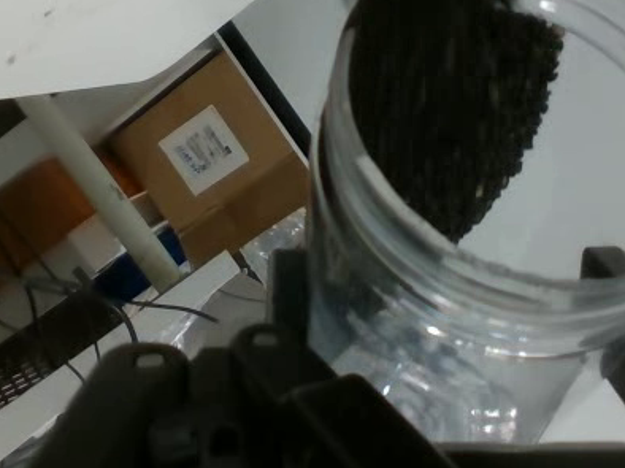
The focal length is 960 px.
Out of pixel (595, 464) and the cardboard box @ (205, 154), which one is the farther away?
For pixel (595, 464) versus the cardboard box @ (205, 154), the deeper object is the cardboard box @ (205, 154).
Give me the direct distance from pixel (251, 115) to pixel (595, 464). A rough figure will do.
The actual distance between pixel (251, 115) and pixel (595, 464) is close to 125 cm.
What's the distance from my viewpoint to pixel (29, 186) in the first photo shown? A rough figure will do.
By my estimate, pixel (29, 186) in the first photo shown is 128 cm from the camera.
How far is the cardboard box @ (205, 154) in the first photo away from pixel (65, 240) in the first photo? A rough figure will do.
As the crow flies, the cardboard box @ (205, 154) in the first photo to pixel (65, 240) in the first photo is 23 cm.
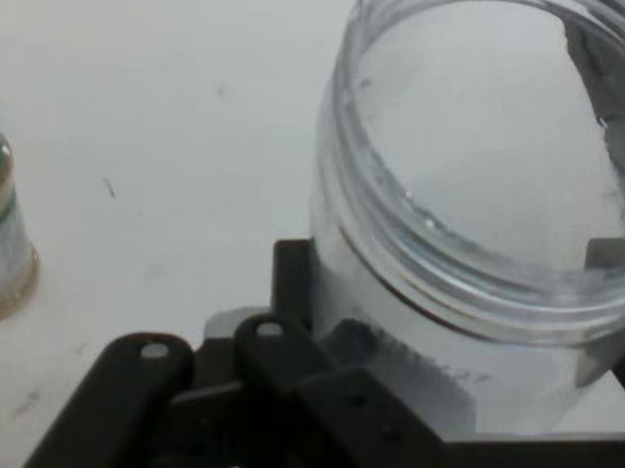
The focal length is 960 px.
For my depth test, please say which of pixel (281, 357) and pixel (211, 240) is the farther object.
Of pixel (281, 357) and pixel (211, 240), the camera is farther from pixel (211, 240).
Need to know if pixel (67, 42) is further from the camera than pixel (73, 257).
yes
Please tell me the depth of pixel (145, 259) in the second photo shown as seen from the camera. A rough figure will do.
Looking through the camera, pixel (145, 259) in the second photo shown is about 37 cm away.
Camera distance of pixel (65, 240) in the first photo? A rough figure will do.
The scene depth at pixel (65, 240) in the first photo is 129 cm.
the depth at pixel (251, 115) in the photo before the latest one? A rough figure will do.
The estimated depth of pixel (251, 115) in the photo before the latest one from the camera is 134 cm.
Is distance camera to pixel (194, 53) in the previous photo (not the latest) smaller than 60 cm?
no
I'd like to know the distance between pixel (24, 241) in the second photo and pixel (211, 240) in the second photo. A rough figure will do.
The real-world distance between pixel (24, 241) in the second photo and pixel (211, 240) in the second photo is approximately 7 cm.
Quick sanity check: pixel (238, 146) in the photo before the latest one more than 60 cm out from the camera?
yes
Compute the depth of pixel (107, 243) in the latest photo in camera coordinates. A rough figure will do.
The z-distance from the camera to pixel (107, 243) in the latest photo is 37 cm.
